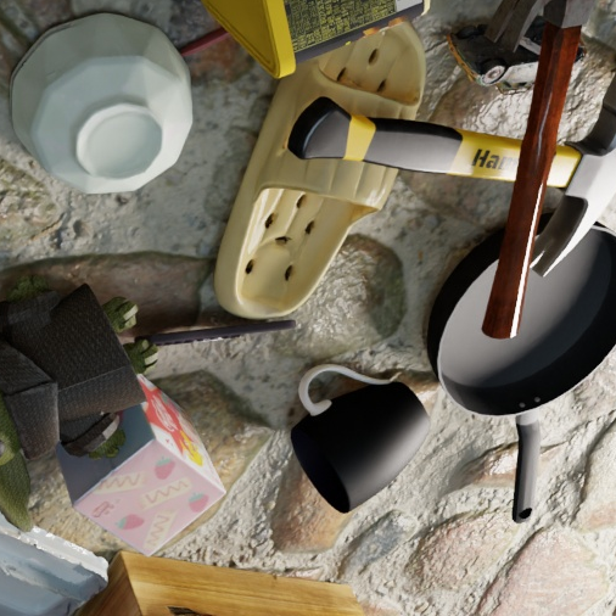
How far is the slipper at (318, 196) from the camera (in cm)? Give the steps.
Edge pixels: (376, 32), (271, 318)
True size across the line of sight: about 21.6 cm
Apparent size = sqrt((376 - 271)^2 + (318 - 32)^2) = 305 px
Focal length: about 1120 px
Depth = focal length * true size / apparent size = 1120 * 21.6 / 305 = 79.3 cm
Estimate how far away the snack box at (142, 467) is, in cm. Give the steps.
Edge pixels: (60, 446), (155, 552)
True size across the line of sight: about 10.6 cm
Apparent size = sqrt((155 - 60)^2 + (552 - 446)^2) = 142 px
Depth = focal length * true size / apparent size = 1120 * 10.6 / 142 = 83.6 cm
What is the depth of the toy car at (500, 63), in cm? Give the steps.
Edge pixels: (446, 41), (541, 41)
True size across the line of sight: about 7.0 cm
Apparent size = 541 - 446 = 95 px
Depth = focal length * true size / apparent size = 1120 * 7.0 / 95 = 82.5 cm
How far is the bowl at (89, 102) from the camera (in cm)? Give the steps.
Edge pixels: (10, 104), (193, 104)
True size across the line of sight: about 11.4 cm
Apparent size = 193 - 10 = 183 px
Depth = focal length * true size / apparent size = 1120 * 11.4 / 183 = 69.8 cm
